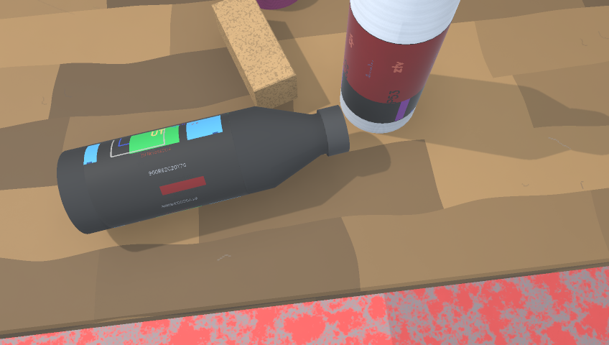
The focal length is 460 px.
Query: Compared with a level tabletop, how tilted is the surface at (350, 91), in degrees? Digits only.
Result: 90
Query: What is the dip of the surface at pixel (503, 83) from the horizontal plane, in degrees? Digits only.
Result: 0
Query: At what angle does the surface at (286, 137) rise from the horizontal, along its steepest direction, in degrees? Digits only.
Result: 28
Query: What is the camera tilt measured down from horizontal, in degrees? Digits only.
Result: 69
